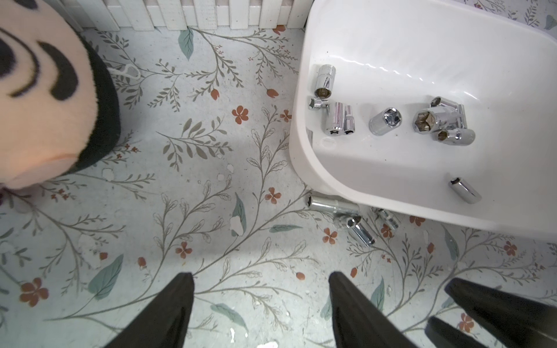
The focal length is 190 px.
**Question:** In the gripper's frame, what's the up/down move from the current aim to the plush doll, in cm?
**Answer:** You need 7.4 cm up.

**Question:** I'd like the distance from the camera to the plush doll. In cm, please.
**Answer:** Its depth is about 10.3 cm.

**Question:** lateral offset of the plush doll from the end effector's fingertips. In cm, please.
**Answer:** Best guess: 10.9 cm left.

